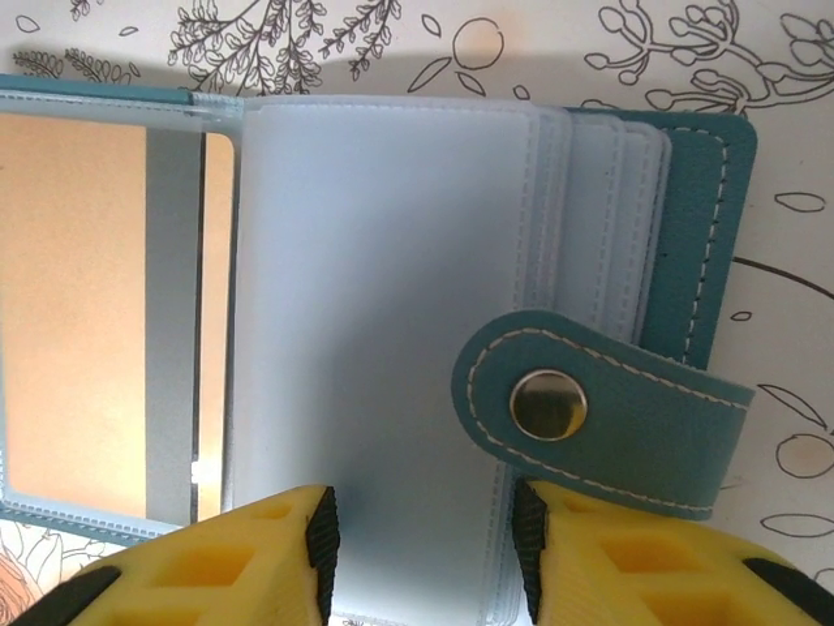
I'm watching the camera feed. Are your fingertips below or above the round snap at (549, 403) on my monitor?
The fingertips appear below the round snap at (549, 403) in the image.
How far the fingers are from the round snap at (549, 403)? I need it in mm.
The gap is 36 mm.
